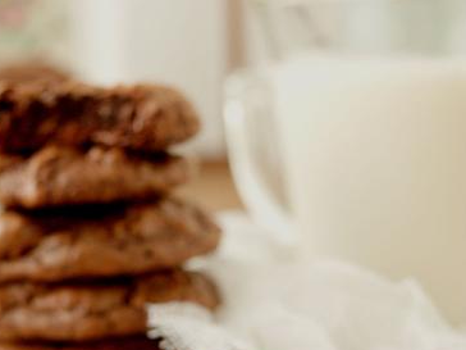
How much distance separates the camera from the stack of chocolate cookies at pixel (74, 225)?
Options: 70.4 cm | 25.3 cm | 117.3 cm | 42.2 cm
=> 42.2 cm
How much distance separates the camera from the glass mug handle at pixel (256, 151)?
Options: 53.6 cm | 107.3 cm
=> 53.6 cm
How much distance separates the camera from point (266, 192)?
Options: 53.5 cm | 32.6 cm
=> 53.5 cm
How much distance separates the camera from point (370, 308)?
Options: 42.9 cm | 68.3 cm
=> 42.9 cm
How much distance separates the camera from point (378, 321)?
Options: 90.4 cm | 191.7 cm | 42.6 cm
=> 42.6 cm
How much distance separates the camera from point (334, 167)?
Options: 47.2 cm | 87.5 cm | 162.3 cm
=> 47.2 cm
